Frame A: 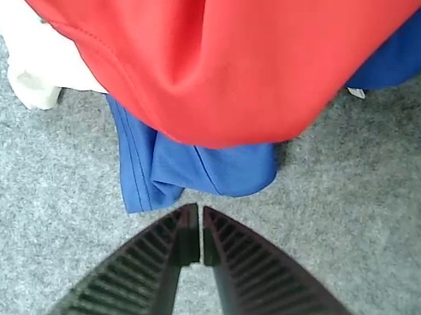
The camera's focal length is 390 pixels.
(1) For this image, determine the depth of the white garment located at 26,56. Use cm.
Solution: 23.0 cm
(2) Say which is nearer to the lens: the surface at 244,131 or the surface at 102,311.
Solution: the surface at 102,311
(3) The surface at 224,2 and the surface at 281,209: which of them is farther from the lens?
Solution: the surface at 281,209
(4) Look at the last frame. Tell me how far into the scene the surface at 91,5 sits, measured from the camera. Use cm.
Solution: 14.4 cm
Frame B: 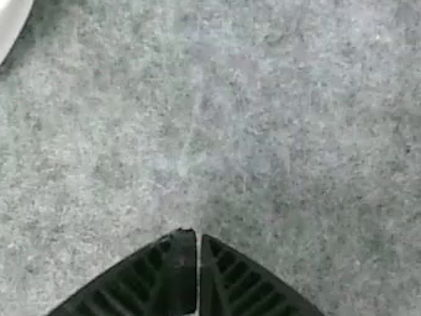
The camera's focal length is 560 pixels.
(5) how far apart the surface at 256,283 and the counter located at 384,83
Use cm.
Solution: 6.0 cm
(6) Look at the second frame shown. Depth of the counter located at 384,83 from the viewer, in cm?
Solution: 13.6 cm
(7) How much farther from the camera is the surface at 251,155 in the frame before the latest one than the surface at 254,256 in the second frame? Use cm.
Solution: 7.8 cm
